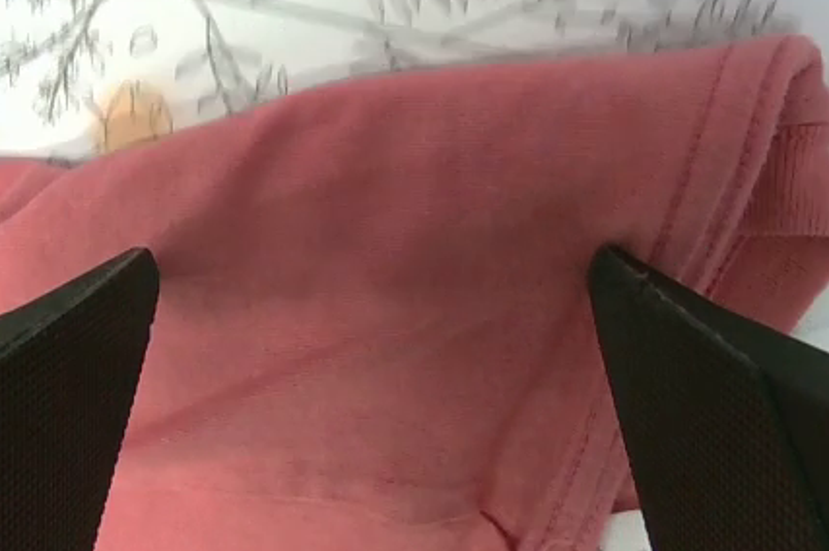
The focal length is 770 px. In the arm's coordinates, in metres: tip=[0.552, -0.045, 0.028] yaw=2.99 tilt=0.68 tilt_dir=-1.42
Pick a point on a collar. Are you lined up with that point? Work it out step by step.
Collar: at (748, 177)
Going straight down, the gripper lands at: (376, 257)
Error right in the image ≈ 0.066 m
Error up in the image ≈ 0.021 m
Image right, in the arm's axes = (cos(yaw), sin(yaw)) = (cos(2.99), sin(2.99)) = (-0.989, 0.151)
Image up, in the arm's axes = (-sin(yaw), cos(yaw)) = (-0.151, -0.989)
Move = error right × image right + error up × image up = 0.066 × (-0.989, 0.151) + 0.021 × (-0.151, -0.989) = (-0.068, -0.011) m
Goal = tip + move = (0.552, -0.045) + (-0.068, -0.011) = (0.484, -0.056) m
Distance to move = √((-0.068)² + (-0.011)²) = 0.069 m
Lined up (within 0.02 m)? 0.069 ≥ 0.02, so no
